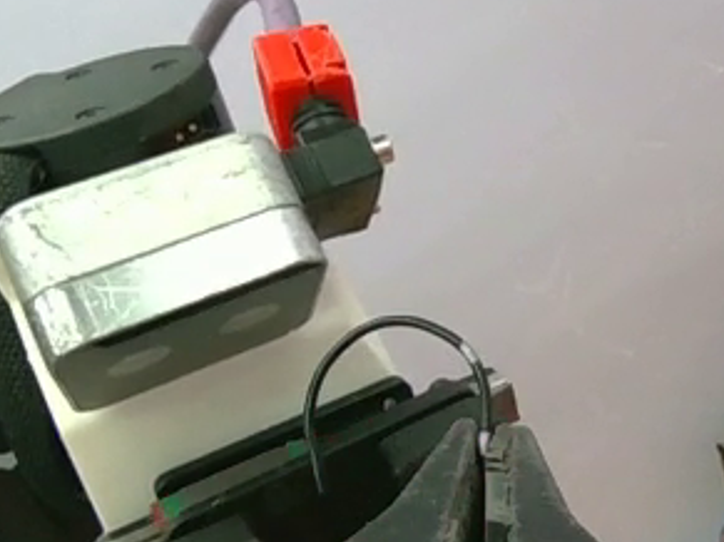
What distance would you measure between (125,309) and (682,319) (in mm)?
620

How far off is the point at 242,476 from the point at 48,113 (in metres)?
0.10

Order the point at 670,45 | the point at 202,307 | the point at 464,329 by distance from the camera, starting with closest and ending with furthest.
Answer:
the point at 202,307
the point at 670,45
the point at 464,329

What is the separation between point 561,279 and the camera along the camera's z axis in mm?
718

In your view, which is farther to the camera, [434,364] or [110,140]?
[434,364]

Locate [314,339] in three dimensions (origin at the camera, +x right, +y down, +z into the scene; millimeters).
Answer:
(-8, 13, 210)

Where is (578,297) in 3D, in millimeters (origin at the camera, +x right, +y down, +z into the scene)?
(150, 18, 722)

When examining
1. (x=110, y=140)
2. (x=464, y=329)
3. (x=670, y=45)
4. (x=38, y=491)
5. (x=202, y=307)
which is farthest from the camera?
(x=464, y=329)

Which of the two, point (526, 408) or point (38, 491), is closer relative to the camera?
point (38, 491)

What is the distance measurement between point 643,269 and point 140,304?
0.59m

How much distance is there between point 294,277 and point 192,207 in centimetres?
1.9

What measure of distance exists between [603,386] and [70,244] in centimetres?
61.5

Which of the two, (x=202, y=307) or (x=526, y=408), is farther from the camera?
(x=526, y=408)

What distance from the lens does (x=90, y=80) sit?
10.41 inches

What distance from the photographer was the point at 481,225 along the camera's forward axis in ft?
2.31

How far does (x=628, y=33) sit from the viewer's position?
67.4 cm

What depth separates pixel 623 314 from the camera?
2.386 ft

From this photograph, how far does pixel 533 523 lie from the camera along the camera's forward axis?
4.01 inches

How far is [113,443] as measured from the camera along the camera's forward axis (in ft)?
0.66

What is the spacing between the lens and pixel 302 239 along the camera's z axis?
0.563 feet

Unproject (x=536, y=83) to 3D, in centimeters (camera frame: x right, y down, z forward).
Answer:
(11.3, -12.0, 68.1)

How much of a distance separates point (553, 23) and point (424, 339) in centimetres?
22.2

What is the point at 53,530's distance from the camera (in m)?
0.29
